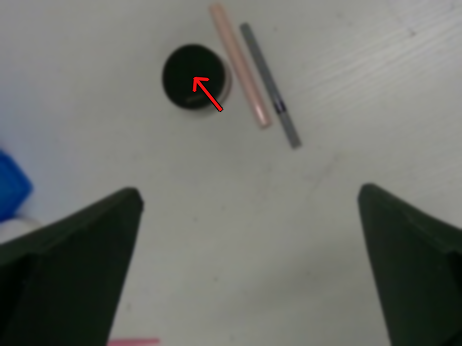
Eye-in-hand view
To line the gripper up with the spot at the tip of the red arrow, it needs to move 2.2 inches left.
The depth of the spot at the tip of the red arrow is 14.0 inches.
